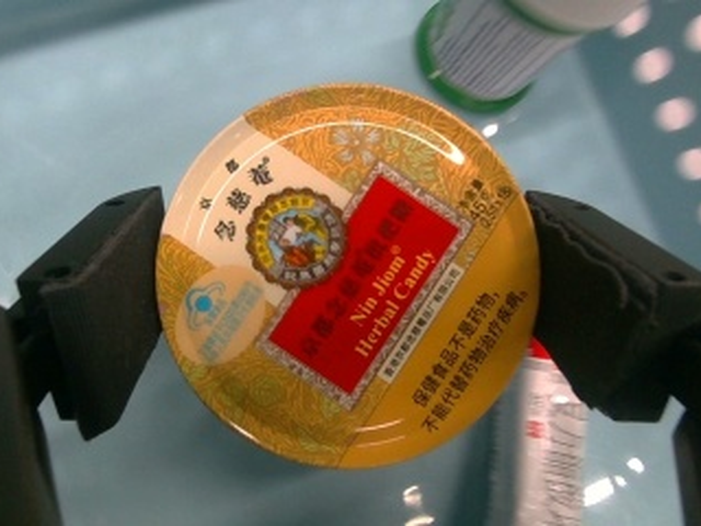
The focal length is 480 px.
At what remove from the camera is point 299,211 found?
0.257 ft

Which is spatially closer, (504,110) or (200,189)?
(200,189)

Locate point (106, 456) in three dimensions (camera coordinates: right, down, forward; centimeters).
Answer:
(-6.2, 4.9, 11.5)

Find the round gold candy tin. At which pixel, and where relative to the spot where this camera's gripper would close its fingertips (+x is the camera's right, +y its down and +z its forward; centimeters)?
[345,272], offset (0.4, 0.6, -2.9)

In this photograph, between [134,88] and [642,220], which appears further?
[642,220]

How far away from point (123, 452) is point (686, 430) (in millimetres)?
117

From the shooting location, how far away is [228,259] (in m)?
0.077

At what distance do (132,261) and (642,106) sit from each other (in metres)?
0.147

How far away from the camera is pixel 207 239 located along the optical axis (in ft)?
0.252

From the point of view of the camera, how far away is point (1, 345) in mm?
59

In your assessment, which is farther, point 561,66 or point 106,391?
point 561,66

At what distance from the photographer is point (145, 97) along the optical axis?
0.130m

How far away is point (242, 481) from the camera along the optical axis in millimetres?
121

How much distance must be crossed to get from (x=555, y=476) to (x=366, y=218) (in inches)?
3.21

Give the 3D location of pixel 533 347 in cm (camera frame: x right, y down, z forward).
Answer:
(4.4, 2.0, 11.9)

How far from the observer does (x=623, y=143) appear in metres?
0.155

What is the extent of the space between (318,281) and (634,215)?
0.403 feet

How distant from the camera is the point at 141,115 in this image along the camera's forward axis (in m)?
0.130
